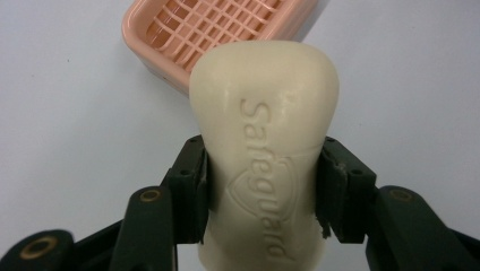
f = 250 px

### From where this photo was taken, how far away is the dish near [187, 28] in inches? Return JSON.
{"answer_in": 6.8}

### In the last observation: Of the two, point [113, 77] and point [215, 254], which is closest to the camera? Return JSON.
{"answer": "point [215, 254]"}

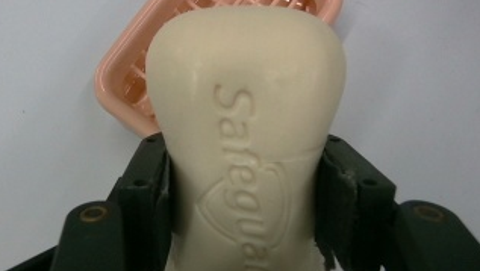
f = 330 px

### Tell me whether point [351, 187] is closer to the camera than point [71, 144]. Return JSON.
{"answer": true}

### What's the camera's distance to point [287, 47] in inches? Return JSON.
{"answer_in": 2.7}

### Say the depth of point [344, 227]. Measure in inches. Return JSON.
{"answer_in": 3.0}

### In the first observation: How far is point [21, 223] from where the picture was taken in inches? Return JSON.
{"answer_in": 6.7}

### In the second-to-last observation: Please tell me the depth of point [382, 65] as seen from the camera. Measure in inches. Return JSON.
{"answer_in": 6.6}

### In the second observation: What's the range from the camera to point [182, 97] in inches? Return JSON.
{"answer_in": 2.8}

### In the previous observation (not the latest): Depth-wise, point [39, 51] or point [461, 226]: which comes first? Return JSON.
{"answer": "point [461, 226]"}

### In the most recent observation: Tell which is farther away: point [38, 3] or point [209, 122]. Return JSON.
{"answer": "point [38, 3]"}

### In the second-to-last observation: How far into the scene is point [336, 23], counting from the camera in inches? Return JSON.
{"answer_in": 6.9}

